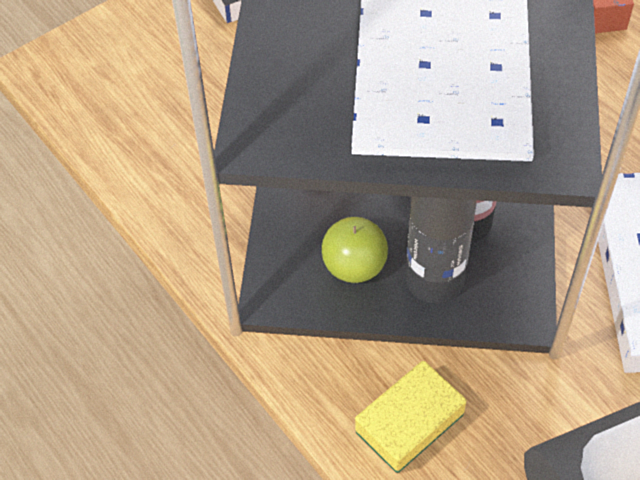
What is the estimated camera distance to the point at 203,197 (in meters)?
1.272

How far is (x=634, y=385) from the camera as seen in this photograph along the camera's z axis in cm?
113.5

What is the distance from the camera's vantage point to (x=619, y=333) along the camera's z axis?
1.155 m

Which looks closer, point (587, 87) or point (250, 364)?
point (587, 87)

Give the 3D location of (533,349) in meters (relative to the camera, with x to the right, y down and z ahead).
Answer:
(0.211, 0.108, 1.152)

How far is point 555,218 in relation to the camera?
4.090ft

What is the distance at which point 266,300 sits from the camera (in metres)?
1.180

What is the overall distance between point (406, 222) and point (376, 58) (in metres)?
0.264

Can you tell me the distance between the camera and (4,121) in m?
2.174

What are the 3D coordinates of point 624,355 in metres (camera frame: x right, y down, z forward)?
(0.298, 0.113, 1.140)

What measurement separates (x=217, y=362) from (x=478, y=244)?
0.773 metres

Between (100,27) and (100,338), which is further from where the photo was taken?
(100,338)

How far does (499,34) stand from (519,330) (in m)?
0.304

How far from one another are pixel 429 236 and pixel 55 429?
95.4cm

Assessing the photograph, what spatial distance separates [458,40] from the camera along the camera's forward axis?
1019 mm

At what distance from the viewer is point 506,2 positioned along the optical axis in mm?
1043
